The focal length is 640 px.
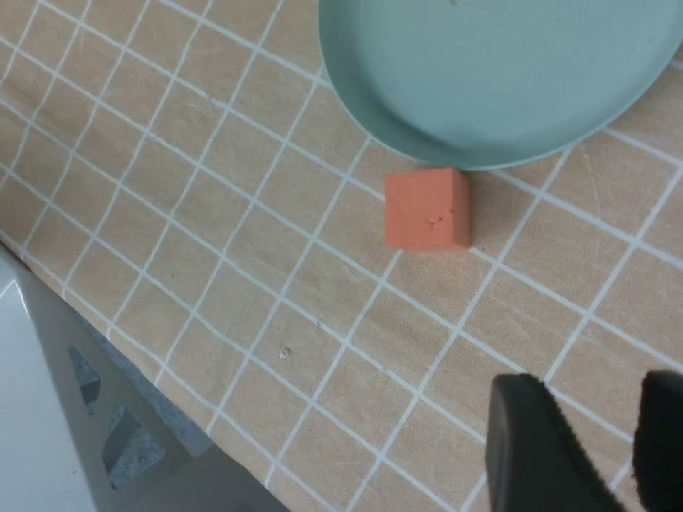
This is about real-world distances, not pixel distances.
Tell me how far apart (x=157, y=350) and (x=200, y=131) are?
14.1cm

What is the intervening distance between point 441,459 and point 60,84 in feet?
1.191

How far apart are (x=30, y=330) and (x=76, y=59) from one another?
196mm

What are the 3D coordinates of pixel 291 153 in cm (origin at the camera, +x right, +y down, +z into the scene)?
(-3.0, -6.1, 38.1)

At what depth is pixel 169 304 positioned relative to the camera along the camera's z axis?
0.405m

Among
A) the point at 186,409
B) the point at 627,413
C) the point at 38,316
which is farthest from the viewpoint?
the point at 38,316

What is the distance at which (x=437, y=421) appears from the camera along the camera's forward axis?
0.332 metres

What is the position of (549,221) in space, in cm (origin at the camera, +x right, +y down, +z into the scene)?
(10.2, -1.7, 31.9)

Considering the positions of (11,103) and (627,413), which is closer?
(627,413)

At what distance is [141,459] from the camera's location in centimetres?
59.2

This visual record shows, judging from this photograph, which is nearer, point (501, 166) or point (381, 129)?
point (501, 166)

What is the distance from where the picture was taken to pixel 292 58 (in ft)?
1.268

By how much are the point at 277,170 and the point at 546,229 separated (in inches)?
6.17

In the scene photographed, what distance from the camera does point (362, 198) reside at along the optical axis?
36.0 centimetres

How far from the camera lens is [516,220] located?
1.067 feet

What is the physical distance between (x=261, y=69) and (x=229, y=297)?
140 mm

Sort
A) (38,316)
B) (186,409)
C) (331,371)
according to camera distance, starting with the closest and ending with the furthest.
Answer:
1. (331,371)
2. (186,409)
3. (38,316)

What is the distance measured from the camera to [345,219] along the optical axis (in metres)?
0.363

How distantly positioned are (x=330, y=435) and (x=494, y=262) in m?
0.130

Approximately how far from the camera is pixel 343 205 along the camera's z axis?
0.364 meters

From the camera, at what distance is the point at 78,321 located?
1.635 ft

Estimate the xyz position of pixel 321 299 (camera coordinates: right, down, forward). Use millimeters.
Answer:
(-11, 25, 364)

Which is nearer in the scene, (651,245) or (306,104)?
(651,245)
